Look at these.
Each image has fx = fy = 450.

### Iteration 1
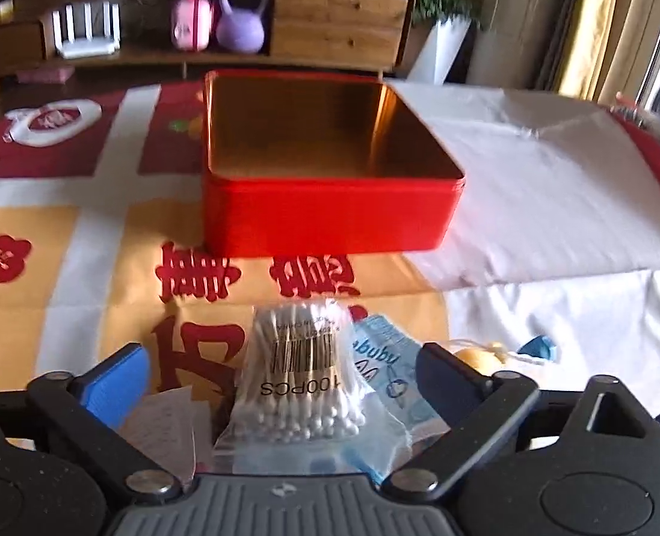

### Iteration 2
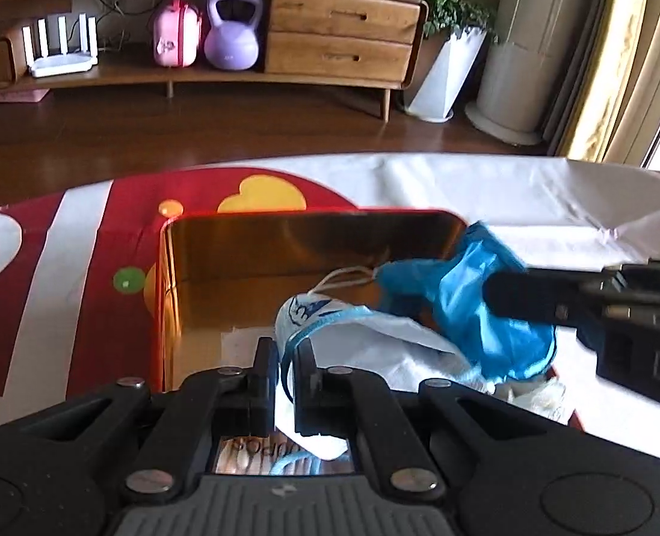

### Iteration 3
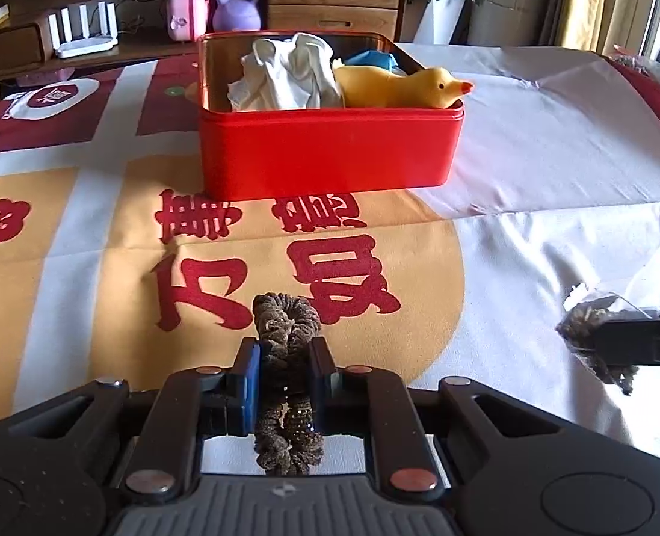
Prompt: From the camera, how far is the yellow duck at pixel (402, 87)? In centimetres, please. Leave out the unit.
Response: 27.9

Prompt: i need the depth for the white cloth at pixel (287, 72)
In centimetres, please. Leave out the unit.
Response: 29.2

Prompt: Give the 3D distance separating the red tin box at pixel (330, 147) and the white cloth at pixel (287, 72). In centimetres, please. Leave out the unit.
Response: 7.1

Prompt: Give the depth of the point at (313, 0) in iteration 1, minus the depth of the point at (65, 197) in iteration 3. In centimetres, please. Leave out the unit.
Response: 107.6

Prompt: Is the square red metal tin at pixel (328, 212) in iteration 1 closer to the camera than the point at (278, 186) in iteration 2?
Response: Yes.

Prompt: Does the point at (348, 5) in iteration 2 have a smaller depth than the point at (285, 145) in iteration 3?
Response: No.

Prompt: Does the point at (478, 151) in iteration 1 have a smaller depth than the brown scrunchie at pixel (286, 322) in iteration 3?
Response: No.

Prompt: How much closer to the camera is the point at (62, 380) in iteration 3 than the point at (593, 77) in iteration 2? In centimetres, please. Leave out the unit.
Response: 108.3

